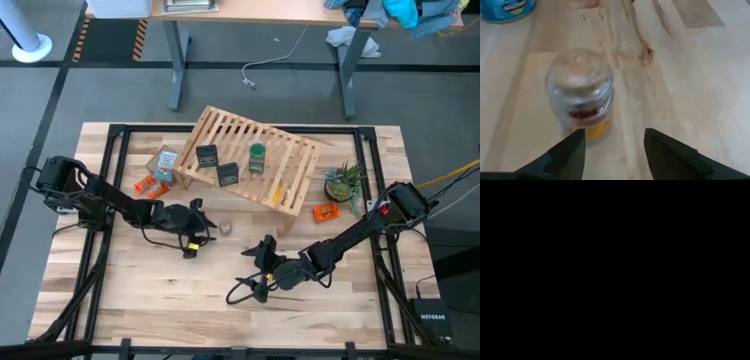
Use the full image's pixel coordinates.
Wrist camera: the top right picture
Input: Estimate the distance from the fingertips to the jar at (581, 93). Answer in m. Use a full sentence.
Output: The gap between the jaw tips and the jar at (581, 93) is about 0.035m.
